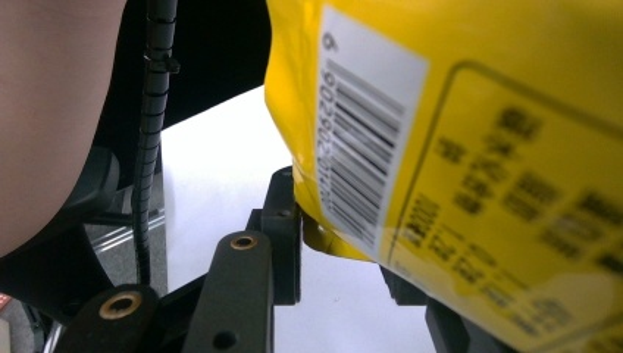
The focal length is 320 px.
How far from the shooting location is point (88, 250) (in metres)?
0.303

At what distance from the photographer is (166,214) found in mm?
297

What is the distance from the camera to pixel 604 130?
1.35 inches

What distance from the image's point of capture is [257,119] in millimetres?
357

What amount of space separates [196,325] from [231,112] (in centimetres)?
35.1

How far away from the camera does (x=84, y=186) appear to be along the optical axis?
0.249 metres

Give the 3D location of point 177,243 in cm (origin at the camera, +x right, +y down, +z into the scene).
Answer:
(-11.3, 5.7, 27.0)

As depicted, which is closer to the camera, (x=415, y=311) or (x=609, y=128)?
(x=609, y=128)

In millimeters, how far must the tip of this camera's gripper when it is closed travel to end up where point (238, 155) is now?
229

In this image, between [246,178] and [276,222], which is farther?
[246,178]

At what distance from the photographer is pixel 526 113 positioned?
0.136 feet

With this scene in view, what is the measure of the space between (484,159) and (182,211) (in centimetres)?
29.1

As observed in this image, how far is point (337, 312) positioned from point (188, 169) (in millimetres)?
215

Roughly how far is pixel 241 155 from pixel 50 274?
7.79 inches

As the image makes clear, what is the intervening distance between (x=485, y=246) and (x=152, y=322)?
5.8 centimetres

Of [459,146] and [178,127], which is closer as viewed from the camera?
[459,146]

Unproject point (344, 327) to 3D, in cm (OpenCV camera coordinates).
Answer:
(2.0, 9.0, 19.1)

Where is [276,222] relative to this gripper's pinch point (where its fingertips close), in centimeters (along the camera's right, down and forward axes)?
(-1.7, 0.5, -3.1)

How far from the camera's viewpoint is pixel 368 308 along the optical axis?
19.4 centimetres

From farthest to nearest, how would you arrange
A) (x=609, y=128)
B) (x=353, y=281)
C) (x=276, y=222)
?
(x=353, y=281) > (x=276, y=222) > (x=609, y=128)

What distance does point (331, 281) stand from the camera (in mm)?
212

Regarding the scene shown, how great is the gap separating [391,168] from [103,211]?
0.897ft

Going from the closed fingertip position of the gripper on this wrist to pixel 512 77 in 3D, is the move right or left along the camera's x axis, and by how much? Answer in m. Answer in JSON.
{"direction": "right", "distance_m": 0.017}

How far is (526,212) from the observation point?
0.127 ft

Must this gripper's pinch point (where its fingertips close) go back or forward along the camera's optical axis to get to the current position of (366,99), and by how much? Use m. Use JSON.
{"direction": "back", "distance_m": 0.065}

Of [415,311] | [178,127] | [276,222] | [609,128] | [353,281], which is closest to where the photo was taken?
[609,128]

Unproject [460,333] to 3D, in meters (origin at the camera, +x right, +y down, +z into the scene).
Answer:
(0.032, 0.033, 0.067)
